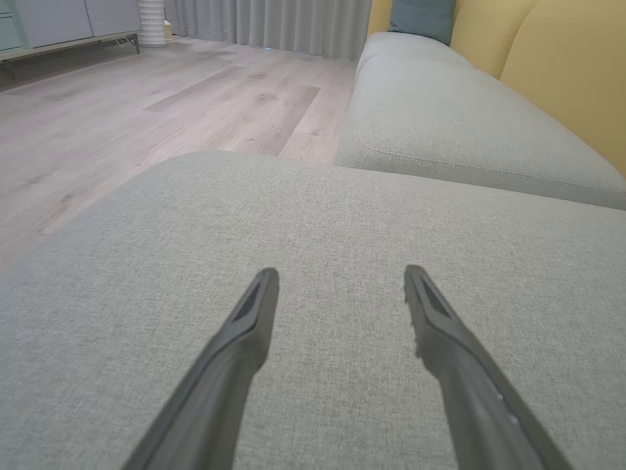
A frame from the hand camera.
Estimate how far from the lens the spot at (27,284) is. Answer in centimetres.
23.1cm
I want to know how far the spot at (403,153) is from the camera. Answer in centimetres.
54.9cm
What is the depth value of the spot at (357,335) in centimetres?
19.1cm
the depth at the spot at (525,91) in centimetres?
107.9cm
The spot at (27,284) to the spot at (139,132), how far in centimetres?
133.1cm
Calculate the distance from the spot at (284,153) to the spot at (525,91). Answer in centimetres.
92.0cm
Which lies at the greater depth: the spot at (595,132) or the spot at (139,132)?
The spot at (139,132)
